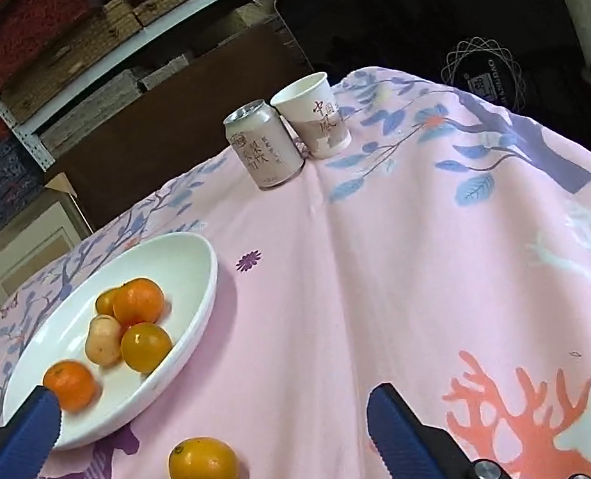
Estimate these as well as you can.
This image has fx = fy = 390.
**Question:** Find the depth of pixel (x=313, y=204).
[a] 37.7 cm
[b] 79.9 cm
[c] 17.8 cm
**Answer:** a

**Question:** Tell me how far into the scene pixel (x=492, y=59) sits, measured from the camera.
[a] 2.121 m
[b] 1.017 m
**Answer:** b

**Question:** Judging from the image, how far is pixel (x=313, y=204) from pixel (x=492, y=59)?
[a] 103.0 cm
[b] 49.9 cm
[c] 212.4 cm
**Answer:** a

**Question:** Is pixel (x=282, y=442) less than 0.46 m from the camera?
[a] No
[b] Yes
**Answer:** b

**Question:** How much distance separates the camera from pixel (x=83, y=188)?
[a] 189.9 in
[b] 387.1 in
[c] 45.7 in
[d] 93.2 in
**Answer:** c

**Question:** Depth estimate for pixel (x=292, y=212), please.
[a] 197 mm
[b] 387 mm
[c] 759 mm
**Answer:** b

